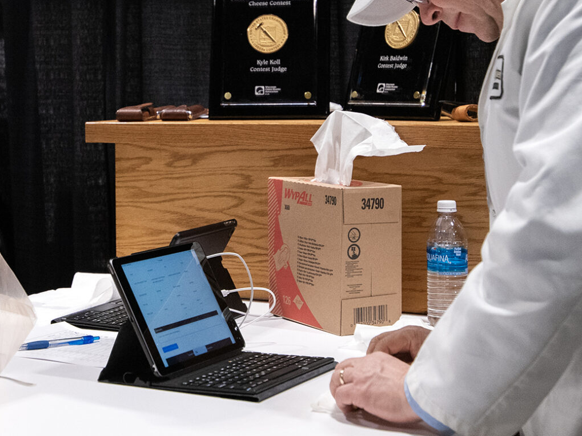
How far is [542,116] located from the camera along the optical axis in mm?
1165

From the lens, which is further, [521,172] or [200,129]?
[200,129]

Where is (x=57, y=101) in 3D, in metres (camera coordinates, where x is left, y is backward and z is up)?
(0.69, -3.16, 0.35)

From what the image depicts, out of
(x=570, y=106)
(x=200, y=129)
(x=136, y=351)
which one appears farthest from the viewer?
(x=200, y=129)

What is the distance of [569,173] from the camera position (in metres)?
1.11

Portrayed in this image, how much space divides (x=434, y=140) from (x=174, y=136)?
524 millimetres

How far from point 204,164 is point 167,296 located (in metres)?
0.69

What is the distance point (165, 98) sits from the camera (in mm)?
3082

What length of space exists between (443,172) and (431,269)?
19 centimetres

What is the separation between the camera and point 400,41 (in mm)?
2250

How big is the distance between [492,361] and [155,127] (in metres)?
1.21

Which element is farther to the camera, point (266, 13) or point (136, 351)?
point (266, 13)

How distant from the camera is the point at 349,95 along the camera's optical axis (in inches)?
89.4

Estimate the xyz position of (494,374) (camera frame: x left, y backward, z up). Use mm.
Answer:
(-203, -1148, -158)

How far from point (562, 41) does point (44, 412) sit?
2.30 ft

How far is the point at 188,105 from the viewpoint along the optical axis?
111 inches

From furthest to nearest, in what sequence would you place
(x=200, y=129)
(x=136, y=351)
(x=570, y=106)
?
1. (x=200, y=129)
2. (x=136, y=351)
3. (x=570, y=106)

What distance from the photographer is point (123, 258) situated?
147 centimetres

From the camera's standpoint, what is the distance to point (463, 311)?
1177 millimetres

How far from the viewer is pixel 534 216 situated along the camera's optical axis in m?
1.11

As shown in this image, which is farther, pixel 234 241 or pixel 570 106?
pixel 234 241

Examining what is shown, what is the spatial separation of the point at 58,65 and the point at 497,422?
2266 millimetres

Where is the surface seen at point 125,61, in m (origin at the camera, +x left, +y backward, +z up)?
(0.48, -3.11, 0.46)
